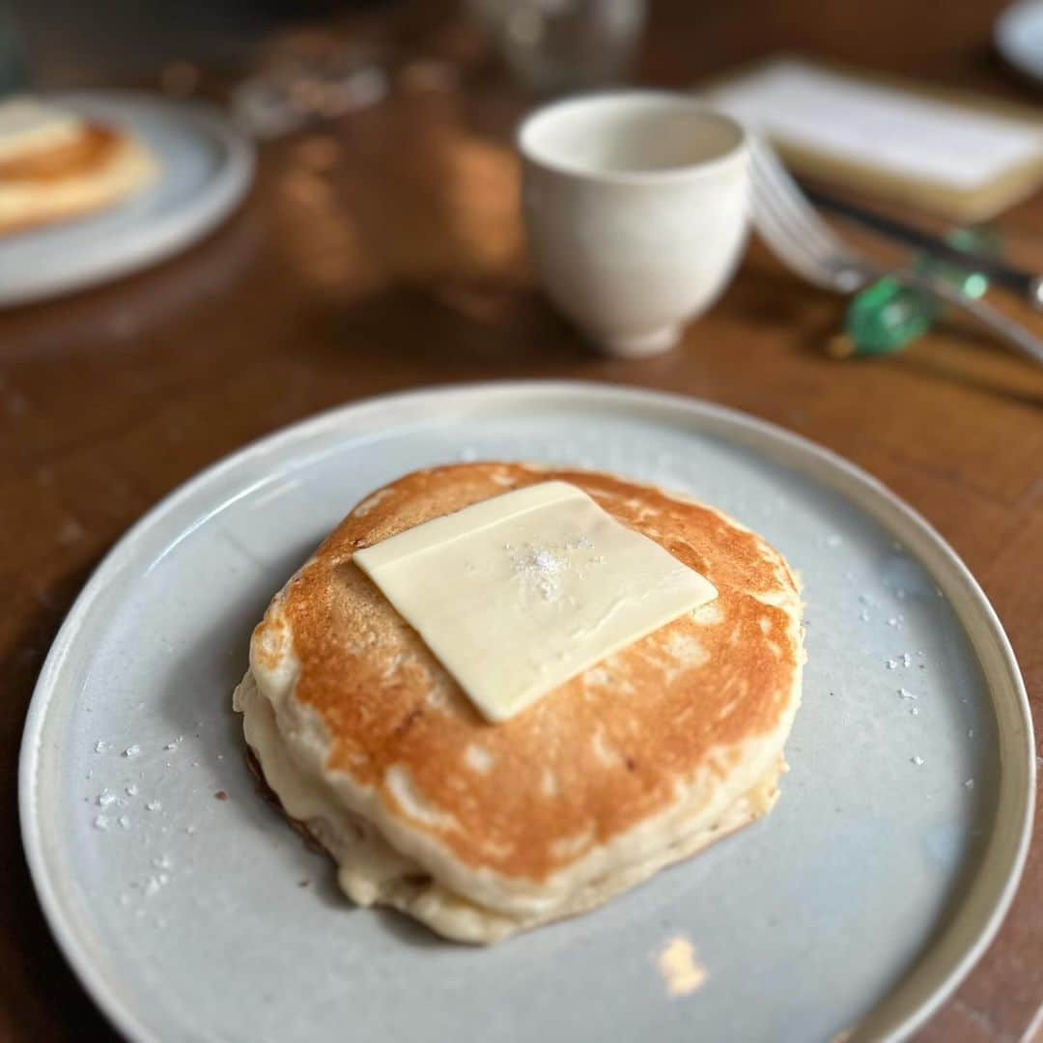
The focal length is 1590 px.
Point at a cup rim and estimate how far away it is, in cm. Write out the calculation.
Pixel: (629, 174)
Opposite edges: (514, 134), (747, 139)
Size in the image = sqrt((747 - 514)^2 + (139 - 134)^2) = 233 px
True size ≈ 7.6 cm
Distance from the camera = focal length * true size / size in the image = 1590 * 7.6 / 233 = 51.9 cm
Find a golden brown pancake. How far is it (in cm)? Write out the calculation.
Pixel: (545, 759)
Opposite edges: (257, 755), (799, 689)
Size in the image = sqrt((799 - 257)^2 + (755 - 689)^2) = 546 px
True size ≈ 12.5 cm
Distance from the camera = focal length * true size / size in the image = 1590 * 12.5 / 546 = 36.4 cm
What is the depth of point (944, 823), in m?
0.358
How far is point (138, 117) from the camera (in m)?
0.718
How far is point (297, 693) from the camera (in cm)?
37.3
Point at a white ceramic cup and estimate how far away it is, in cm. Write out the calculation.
Pixel: (634, 211)
Opposite edges: (626, 91), (644, 353)
Size in the image = sqrt((644 - 626)^2 + (353 - 91)^2) = 263 px
True size ≈ 8.5 cm
Distance from the camera = focal length * true size / size in the image = 1590 * 8.5 / 263 = 51.4 cm
